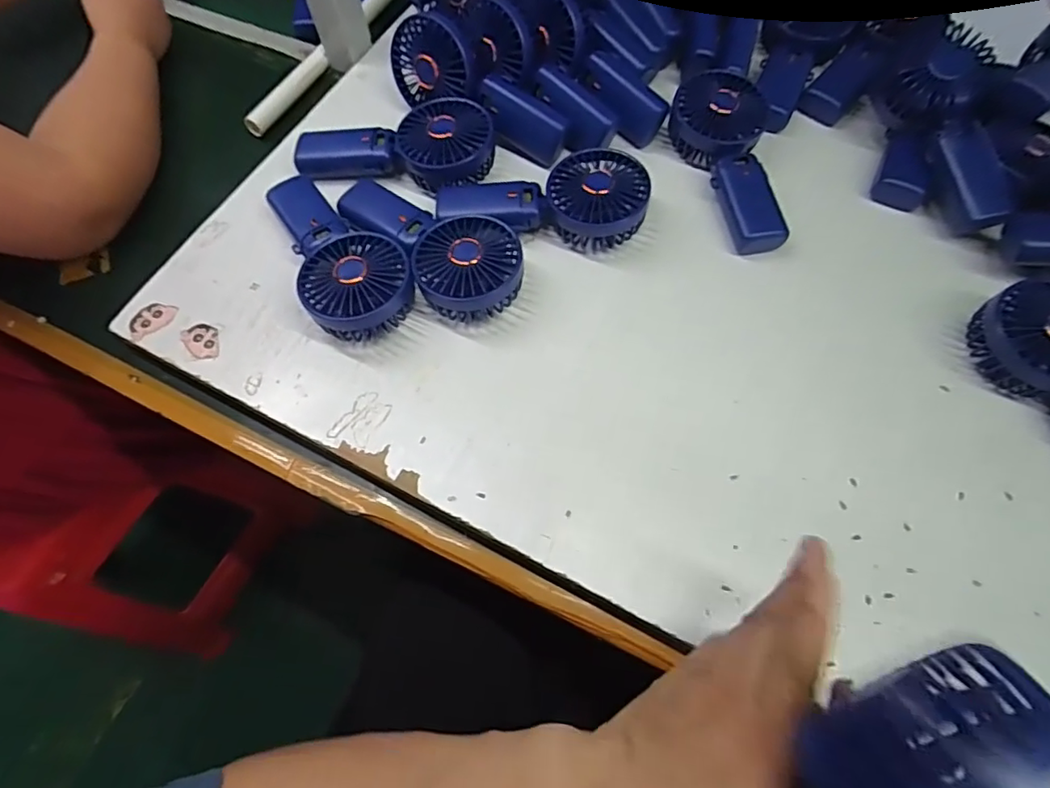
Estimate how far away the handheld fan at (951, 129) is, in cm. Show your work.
Endpoints: (948, 25), (971, 235)
Physical size ≈ 18.1 cm
Size in pixels = sqrt((971 - 948)^2 + (235 - 25)^2) = 211 px
Focal length ≈ 550 px
Depth = focal length * physical size / size in pixels = 550 * 18.1 / 211 = 47.2 cm
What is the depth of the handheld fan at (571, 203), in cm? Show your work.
Endpoints: (439, 217), (639, 161)
Physical size ≈ 18.0 cm
Size in pixels = sqrt((639 - 439)^2 + (217 - 161)^2) = 208 px
Depth = focal length * physical size / size in pixels = 550 * 18.0 / 208 = 47.6 cm
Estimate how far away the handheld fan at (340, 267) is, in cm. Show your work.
Endpoints: (307, 178), (360, 340)
Physical size ≈ 14.3 cm
Size in pixels = sqrt((360 - 307)^2 + (340 - 178)^2) = 170 px
Depth = focal length * physical size / size in pixels = 550 * 14.3 / 170 = 46.3 cm
